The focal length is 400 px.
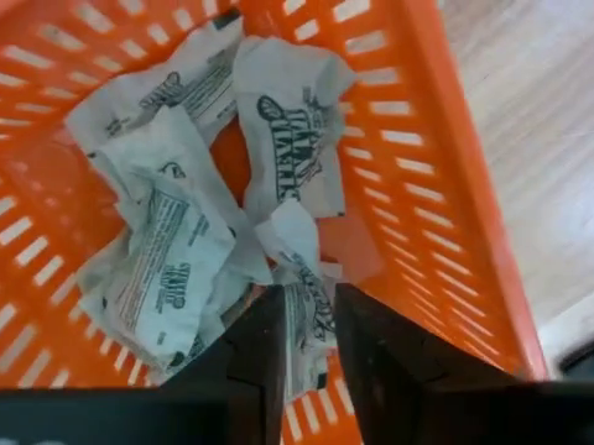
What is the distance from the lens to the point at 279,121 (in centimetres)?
9.8

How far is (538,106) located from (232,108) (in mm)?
100

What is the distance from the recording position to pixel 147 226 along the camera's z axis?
0.326 feet

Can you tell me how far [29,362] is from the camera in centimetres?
8.7

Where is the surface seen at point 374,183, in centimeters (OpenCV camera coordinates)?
(2.0, -1.0, 10.8)

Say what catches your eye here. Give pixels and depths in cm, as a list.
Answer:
- orange basket (452, 162): 7.6 cm

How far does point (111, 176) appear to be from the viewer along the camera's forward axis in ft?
0.316

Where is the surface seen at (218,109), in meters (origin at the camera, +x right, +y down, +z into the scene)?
(-0.020, -0.029, 0.101)

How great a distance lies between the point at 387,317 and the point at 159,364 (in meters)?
0.064

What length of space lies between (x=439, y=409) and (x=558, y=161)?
0.399 ft

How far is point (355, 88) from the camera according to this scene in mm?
89

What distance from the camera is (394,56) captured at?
7.3 centimetres

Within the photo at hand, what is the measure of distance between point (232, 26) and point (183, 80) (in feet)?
0.059

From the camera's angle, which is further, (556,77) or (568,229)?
(568,229)

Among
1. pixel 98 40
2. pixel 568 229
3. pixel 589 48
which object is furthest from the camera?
pixel 568 229

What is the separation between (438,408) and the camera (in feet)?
0.181

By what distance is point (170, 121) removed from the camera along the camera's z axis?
3.77 inches

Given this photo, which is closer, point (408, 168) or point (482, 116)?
point (408, 168)
